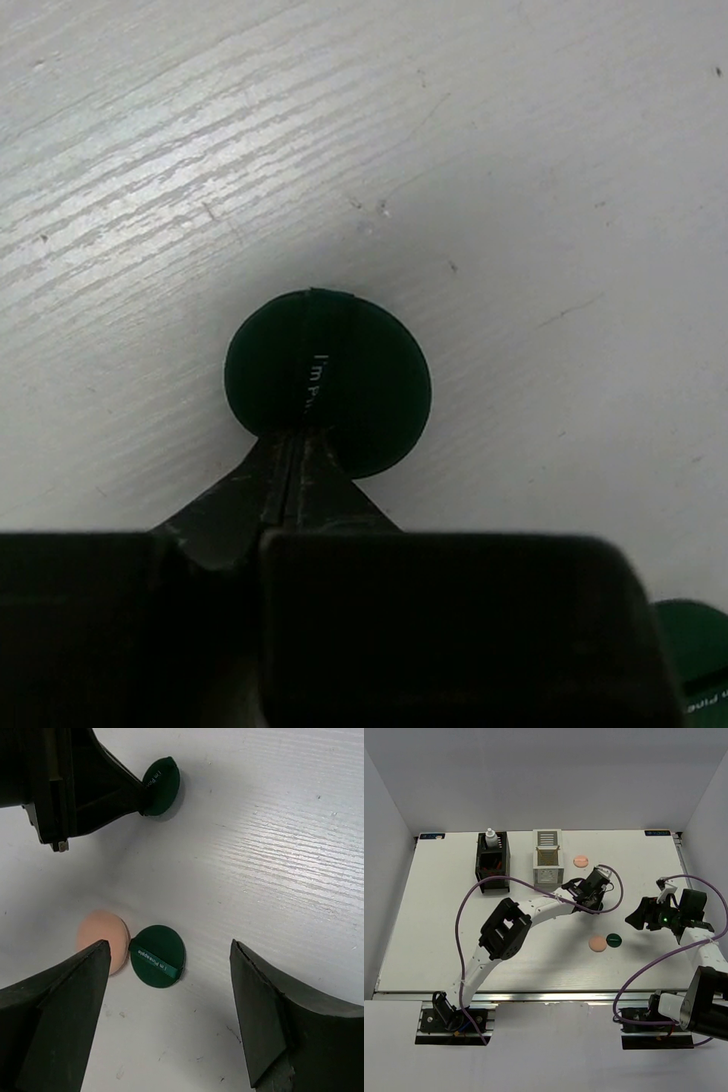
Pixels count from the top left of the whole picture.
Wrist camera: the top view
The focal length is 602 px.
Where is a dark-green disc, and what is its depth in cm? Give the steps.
Position in the image: (331, 375)
Edges: (235, 334), (426, 419)
Span in the image = √((426 - 235)² + (419 - 334)²) = 209 px
Actual span ≈ 5.0 cm
Distance = focal length × actual span / span in the image = 602 × 5.0 / 209 = 14.4 cm
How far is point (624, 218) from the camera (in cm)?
15.2
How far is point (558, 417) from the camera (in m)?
0.160
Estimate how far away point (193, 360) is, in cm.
14.6
